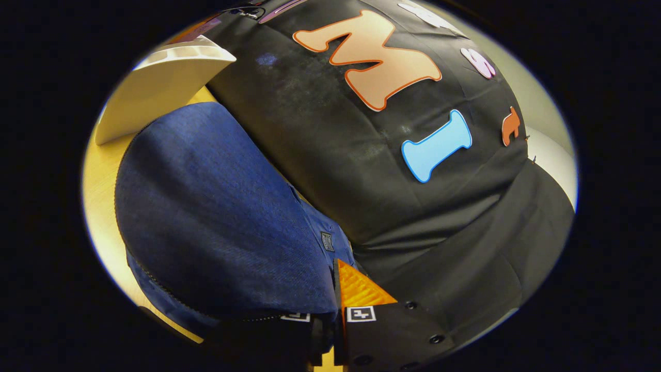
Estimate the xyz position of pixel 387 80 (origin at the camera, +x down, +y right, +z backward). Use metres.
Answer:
(-0.337, 0.149, -0.336)

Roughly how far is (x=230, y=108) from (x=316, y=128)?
0.280 m

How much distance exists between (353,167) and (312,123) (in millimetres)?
179

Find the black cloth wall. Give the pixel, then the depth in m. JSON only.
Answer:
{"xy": [387, 180], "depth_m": 0.487}

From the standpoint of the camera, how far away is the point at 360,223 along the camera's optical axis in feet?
1.849

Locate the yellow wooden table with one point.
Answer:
[100,206]

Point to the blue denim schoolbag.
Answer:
(217, 217)

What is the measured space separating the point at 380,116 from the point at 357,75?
145 mm

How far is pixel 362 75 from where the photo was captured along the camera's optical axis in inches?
12.98

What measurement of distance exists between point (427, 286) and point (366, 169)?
71.2 cm

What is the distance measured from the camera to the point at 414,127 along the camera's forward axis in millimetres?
412

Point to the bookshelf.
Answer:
(160, 88)

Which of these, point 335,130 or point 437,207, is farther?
point 437,207

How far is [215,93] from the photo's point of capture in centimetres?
34.2

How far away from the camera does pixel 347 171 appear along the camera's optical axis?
47.0cm

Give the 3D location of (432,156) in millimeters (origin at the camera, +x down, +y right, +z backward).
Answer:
(-125, 324, -454)

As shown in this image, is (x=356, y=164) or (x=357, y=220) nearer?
(x=356, y=164)

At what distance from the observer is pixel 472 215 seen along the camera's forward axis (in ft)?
1.886

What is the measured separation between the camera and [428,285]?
1.903ft

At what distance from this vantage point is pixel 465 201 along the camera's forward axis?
54.4 cm

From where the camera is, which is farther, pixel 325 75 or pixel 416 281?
pixel 416 281
